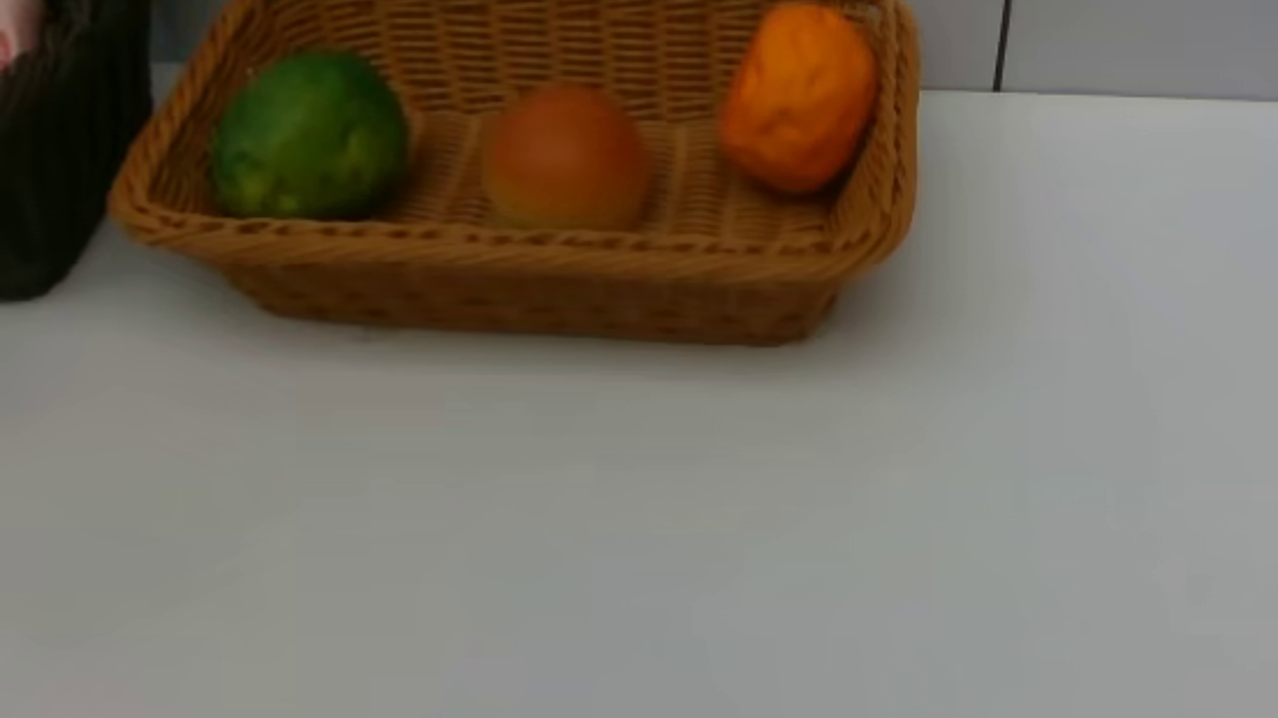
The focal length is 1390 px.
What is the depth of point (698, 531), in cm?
49.2
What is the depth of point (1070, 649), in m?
0.454
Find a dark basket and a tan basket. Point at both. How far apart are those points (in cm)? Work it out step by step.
Dark basket: pixel (75, 96), depth: about 56.2 cm
Tan basket: pixel (732, 262), depth: about 49.3 cm
Difference in the image plane: about 27.3 cm
Depth difference = 56.2 - 49.3 = 6.9 cm
Total distance = sqrt(difference in the image plane^2 + depth difference^2) = sqrt(27.3^2 + 6.9^2) = 28.2 cm
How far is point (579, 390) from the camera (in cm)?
54.5
